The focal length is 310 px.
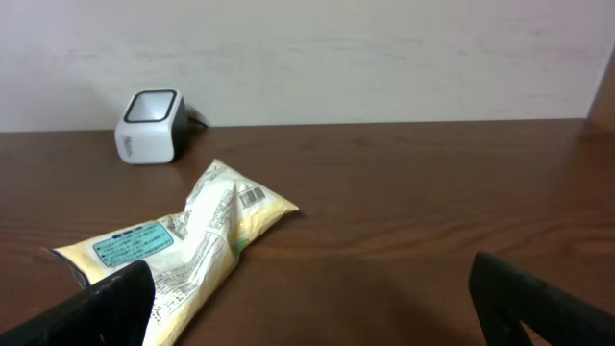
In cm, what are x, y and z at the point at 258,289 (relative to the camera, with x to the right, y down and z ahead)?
(-4.3, 10.8, 28.5)

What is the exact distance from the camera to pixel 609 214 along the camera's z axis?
0.355 m

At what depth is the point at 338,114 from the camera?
604 mm

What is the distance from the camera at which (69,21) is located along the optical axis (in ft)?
1.712

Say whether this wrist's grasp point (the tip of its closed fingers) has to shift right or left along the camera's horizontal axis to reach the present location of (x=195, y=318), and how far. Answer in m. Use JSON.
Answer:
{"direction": "left", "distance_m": 0.092}

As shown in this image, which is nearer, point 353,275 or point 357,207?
point 353,275

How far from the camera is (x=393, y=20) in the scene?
0.518 m

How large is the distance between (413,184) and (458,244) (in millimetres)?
115

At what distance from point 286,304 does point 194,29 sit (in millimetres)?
471

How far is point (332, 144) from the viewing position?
20.97 inches

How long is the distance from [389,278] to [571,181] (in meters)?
0.319

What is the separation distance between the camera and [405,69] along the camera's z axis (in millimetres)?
559

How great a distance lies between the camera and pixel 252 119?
60.9 centimetres

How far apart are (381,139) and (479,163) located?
0.157 metres

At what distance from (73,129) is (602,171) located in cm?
90.8

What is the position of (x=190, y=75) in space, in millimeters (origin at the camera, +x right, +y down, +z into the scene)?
(-208, -175, 566)

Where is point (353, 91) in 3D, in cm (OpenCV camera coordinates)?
(9.0, -14.9, 58.0)

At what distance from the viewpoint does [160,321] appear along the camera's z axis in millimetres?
217

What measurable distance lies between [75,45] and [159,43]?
0.150 m

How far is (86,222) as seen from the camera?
376mm

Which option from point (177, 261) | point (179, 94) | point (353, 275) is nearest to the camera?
point (177, 261)

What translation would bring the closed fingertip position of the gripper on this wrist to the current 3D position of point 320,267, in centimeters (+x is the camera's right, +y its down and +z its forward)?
(1.6, 5.9, 21.0)

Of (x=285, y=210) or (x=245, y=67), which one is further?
(x=245, y=67)

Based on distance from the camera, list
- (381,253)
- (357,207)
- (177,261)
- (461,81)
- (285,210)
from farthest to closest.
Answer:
(461,81), (357,207), (285,210), (381,253), (177,261)

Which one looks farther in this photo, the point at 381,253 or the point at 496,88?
the point at 496,88

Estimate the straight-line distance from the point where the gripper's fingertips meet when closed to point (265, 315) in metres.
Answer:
0.192

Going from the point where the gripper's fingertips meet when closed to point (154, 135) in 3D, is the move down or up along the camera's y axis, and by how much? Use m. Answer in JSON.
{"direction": "up", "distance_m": 0.089}
